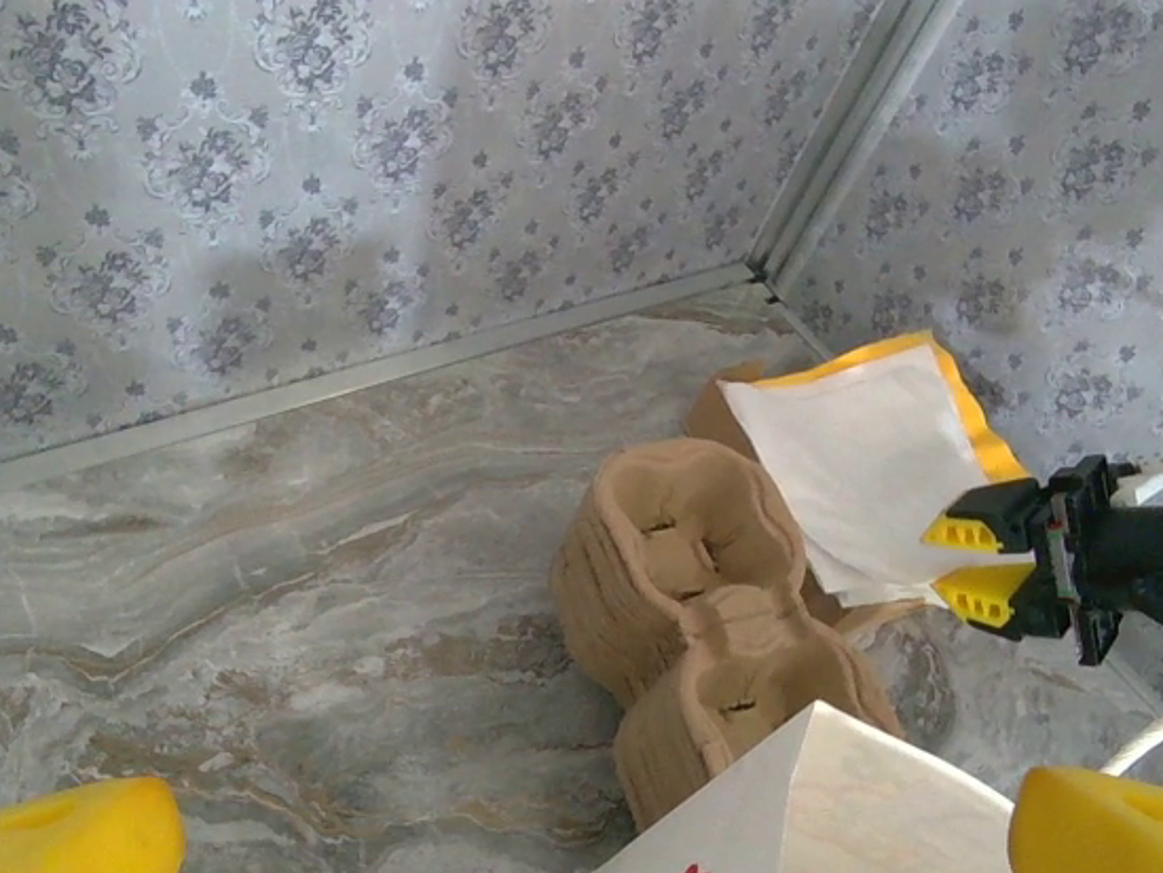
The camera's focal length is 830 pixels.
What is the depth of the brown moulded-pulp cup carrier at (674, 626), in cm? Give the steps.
Actual size ≈ 13.2 cm
Edges: (580, 663), (805, 575)
Apparent size = sqrt((805 - 580)^2 + (663 - 575)^2) = 242 px
Distance = focal length * actual size / apparent size = 830 * 13.2 / 242 = 45.3 cm
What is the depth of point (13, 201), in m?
0.393
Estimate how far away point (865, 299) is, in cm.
80.2
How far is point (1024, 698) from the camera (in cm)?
59.6
